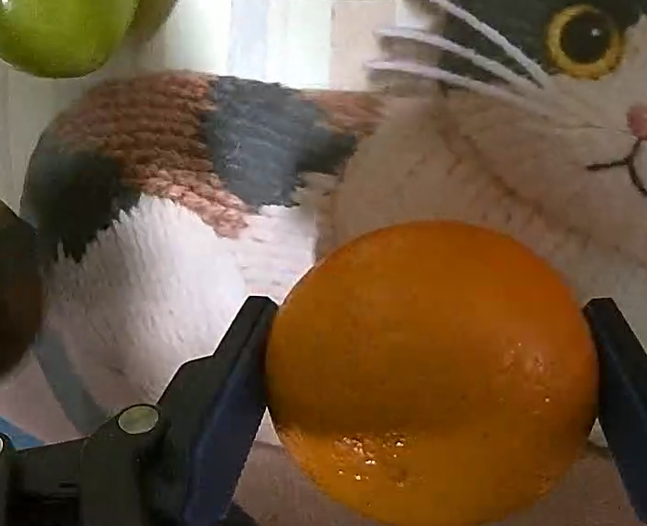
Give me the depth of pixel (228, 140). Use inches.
5.7 inches
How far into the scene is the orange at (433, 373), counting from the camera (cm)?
8.8 centimeters
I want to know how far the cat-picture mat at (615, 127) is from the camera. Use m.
0.107 meters
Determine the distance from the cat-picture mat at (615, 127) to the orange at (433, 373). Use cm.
6.7 centimeters
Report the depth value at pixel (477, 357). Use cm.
8.7 centimeters
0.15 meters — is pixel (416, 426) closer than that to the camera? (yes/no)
yes
